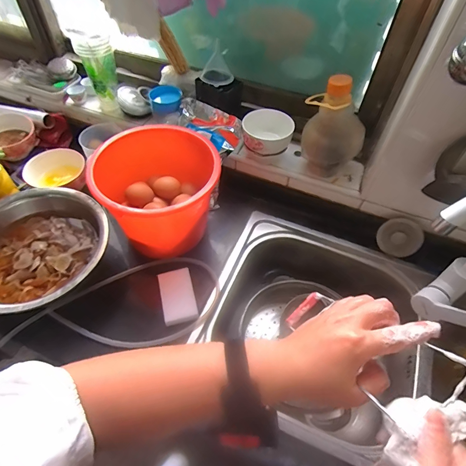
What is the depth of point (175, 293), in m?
0.61
